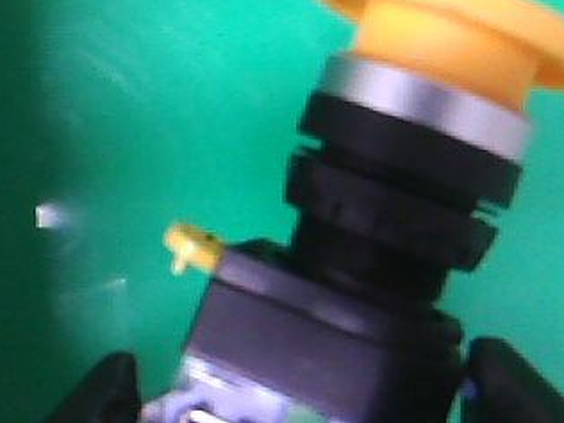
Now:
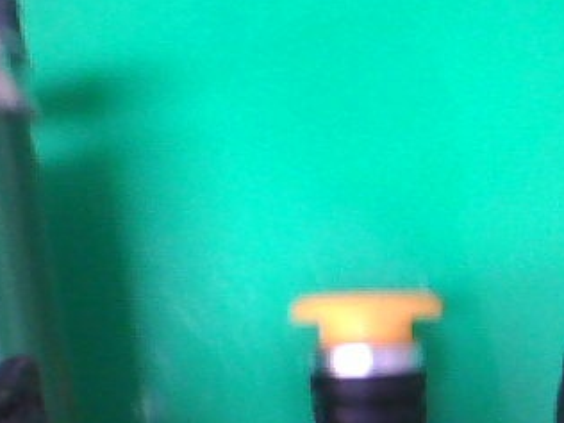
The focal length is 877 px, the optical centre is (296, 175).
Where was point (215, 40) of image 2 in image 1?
out of view
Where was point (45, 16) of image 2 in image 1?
out of view
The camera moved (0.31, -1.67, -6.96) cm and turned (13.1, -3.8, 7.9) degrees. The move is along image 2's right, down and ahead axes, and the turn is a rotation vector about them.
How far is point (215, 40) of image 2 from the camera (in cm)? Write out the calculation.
Same point in image 1: out of view, so can't triangulate
Estimated depth ≈ 25.6 cm
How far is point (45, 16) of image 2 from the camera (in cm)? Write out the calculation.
Same point in image 1: out of view, so can't triangulate
Estimated depth ≈ 25.0 cm
